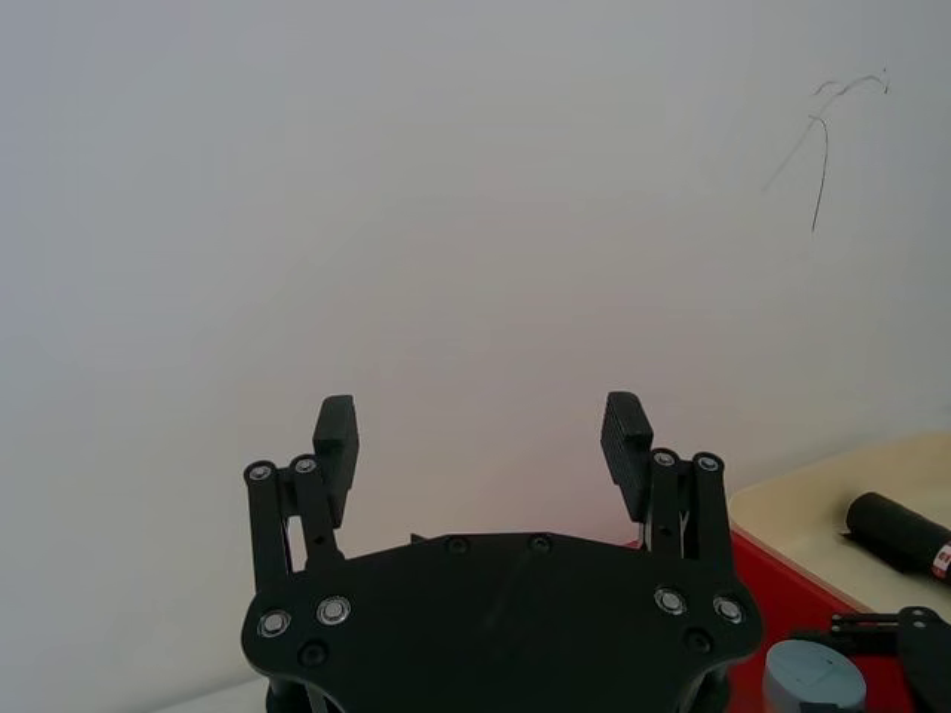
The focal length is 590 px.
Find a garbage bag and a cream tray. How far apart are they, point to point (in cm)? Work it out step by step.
Garbage bag: at (904, 532), depth ≈ 57.4 cm
Cream tray: at (789, 511), depth ≈ 59.5 cm
Offset across the image ≈ 10.4 cm
Depth offset = 59.5 - 57.4 = 2.1 cm
Total distance = √(offset across the image² + depth offset²) = √(10.4² + 2.1²) = 10.6 cm
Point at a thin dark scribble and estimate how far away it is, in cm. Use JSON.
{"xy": [825, 149], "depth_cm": 55.0}
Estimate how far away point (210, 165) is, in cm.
35.8
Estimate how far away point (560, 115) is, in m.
0.437
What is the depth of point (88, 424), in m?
0.361
